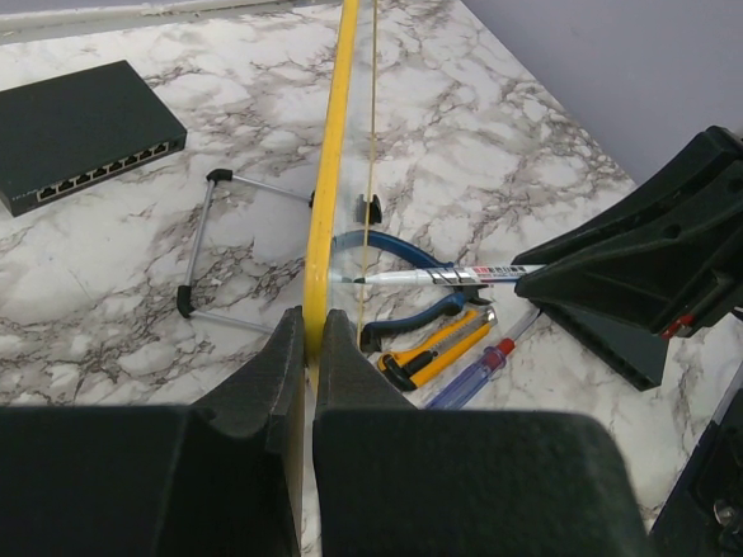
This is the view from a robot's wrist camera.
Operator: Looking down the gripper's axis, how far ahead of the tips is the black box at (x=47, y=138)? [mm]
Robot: 251 millimetres.
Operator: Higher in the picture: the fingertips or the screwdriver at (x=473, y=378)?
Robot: The fingertips.
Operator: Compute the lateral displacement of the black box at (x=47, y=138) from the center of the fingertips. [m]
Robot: 0.231 metres left.
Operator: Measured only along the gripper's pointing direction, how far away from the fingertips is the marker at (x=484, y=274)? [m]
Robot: 0.090 metres.
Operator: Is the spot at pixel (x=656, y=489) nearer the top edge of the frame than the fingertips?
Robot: No.
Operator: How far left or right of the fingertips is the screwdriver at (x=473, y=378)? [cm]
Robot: 12.5 centimetres right.
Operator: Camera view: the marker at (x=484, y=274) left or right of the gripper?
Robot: Right.
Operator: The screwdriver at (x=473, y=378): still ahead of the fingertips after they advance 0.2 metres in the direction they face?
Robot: No.
